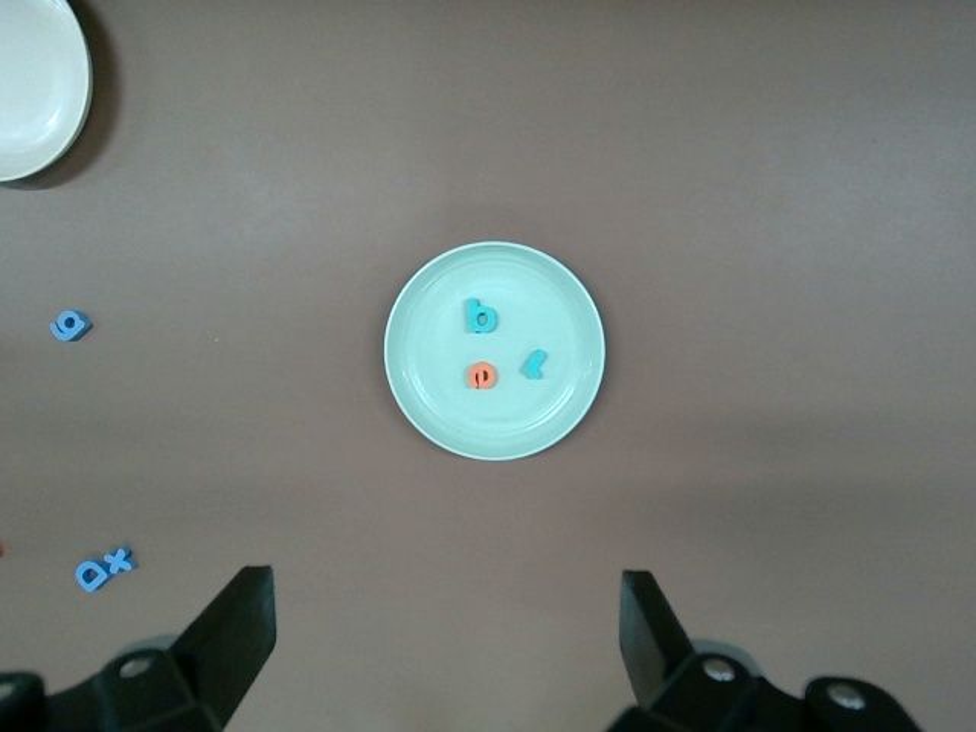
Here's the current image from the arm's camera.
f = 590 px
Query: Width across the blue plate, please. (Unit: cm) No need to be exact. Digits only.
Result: 20
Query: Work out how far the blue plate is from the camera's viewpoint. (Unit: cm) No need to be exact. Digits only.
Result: 54
